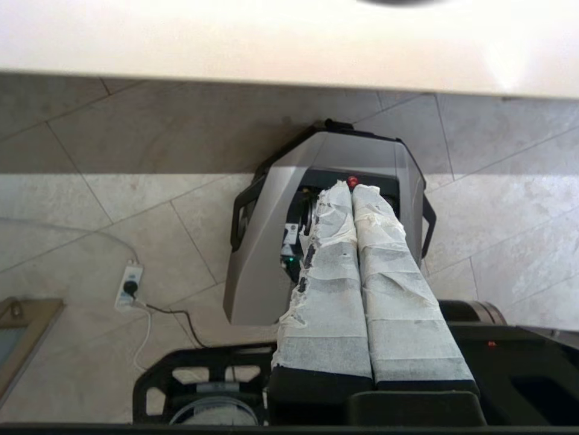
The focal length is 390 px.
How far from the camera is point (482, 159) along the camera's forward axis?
1302 millimetres

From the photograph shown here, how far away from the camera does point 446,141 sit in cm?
126.7

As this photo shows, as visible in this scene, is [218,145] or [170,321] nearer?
[218,145]

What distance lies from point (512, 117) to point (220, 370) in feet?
4.24

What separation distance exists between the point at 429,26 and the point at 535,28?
8.9 cm

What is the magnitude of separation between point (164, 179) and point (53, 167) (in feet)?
0.97

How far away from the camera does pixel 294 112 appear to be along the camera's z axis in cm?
117.1

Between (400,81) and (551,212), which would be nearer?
(400,81)

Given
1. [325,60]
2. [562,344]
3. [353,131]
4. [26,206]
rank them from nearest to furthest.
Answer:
1. [325,60]
2. [562,344]
3. [353,131]
4. [26,206]

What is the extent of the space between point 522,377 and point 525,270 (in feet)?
4.28

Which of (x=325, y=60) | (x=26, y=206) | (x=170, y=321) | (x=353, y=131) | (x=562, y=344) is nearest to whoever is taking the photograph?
(x=325, y=60)

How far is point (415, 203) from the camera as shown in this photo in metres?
1.04

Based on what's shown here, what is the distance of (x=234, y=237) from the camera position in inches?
42.15

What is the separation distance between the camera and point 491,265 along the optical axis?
1.48 metres

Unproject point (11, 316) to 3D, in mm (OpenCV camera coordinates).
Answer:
(-811, 291, 1197)

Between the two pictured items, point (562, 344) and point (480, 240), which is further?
point (480, 240)

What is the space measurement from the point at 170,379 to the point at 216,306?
103.0cm

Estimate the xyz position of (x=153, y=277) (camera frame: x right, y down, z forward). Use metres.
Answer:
(-0.440, 0.194, 1.307)

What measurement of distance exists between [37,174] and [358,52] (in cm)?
114.5

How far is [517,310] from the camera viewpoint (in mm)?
1592

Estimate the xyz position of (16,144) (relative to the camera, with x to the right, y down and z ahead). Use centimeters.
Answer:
(-73.3, -19.6, 110.8)

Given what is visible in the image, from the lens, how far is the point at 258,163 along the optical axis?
1.21 metres

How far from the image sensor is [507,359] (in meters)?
0.43
